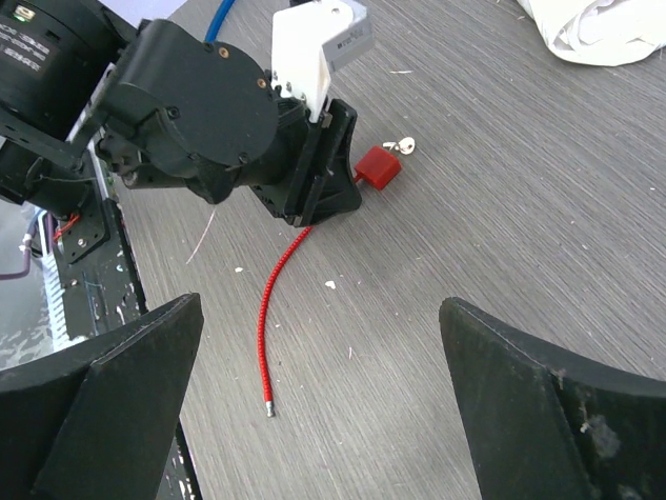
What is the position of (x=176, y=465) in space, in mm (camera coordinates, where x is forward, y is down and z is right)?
(368, 197, -143)

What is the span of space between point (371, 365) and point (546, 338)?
13.1cm

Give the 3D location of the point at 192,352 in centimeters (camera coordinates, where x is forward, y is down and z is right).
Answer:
(14.1, 3.5, -4.8)

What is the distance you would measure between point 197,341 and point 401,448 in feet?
0.716

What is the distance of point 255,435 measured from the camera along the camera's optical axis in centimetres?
35.1

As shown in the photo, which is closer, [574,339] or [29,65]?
[29,65]

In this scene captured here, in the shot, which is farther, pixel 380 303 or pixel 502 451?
pixel 380 303

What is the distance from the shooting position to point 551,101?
0.363 metres

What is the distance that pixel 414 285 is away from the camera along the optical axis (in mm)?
348

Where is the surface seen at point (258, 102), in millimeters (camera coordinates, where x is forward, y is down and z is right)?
(216, -77, -39)

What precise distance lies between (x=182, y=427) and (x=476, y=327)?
0.352 meters

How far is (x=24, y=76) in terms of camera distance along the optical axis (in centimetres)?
19.4

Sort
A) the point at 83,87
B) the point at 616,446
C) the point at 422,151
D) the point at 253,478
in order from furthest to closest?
1. the point at 422,151
2. the point at 253,478
3. the point at 83,87
4. the point at 616,446

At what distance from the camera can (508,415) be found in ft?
0.312

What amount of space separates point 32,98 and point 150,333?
0.165 meters

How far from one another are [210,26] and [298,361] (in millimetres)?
513

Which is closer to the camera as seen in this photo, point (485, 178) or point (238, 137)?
point (238, 137)

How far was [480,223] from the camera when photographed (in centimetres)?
34.6

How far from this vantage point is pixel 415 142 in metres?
0.401

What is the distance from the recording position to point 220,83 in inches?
8.11

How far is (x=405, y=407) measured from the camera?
31.4cm

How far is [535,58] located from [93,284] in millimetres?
544

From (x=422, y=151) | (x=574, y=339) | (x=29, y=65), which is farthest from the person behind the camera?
(x=422, y=151)
